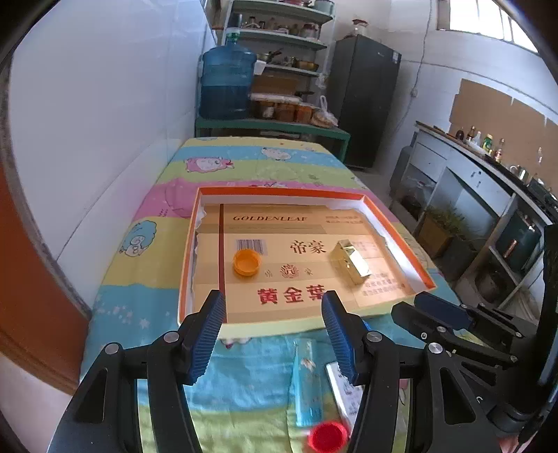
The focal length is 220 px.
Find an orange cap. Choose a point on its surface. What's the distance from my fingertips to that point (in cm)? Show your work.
Where the fingertips would meet: at (274, 295), depth ≈ 13.1 cm
Orange cap: at (247, 261), depth ≈ 24.2 cm
Forward = object depth − fingertip depth = 24.2 − 13.1 = 11.1 cm
Right of the fingertips ≈ -3.1 cm
Down from the fingertips ≈ -0.9 cm
Straight-line distance = √(forward² + right² + down²) = √(11.1² + (-3.1)² + (-0.9)²) = 11.6 cm
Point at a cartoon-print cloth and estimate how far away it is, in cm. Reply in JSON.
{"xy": [241, 403], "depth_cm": 13.6}
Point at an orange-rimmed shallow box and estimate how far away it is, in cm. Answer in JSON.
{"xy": [295, 228], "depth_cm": 31.0}
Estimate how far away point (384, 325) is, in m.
0.207
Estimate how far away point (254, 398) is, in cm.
14.2
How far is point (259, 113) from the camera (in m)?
0.963
